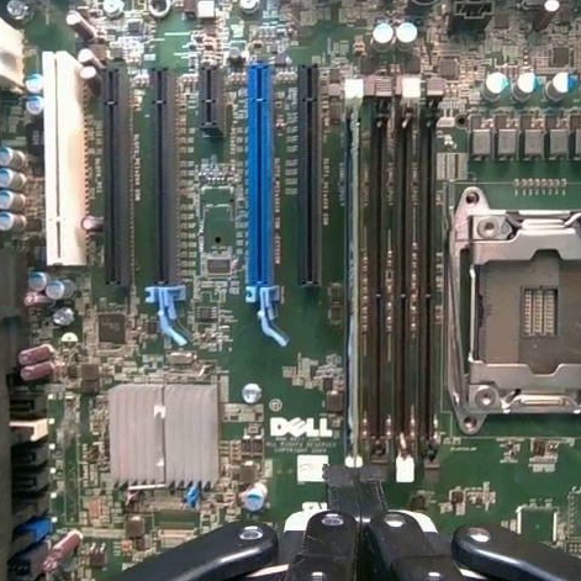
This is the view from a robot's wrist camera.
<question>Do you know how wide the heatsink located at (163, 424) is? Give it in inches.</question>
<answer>about 1.8 inches</answer>
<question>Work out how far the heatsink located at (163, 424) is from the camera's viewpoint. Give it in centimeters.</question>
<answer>about 20.6 centimeters</answer>
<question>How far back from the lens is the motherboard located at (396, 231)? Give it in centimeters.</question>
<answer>about 20.6 centimeters</answer>
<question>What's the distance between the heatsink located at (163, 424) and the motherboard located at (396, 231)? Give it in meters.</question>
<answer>about 0.129 meters</answer>
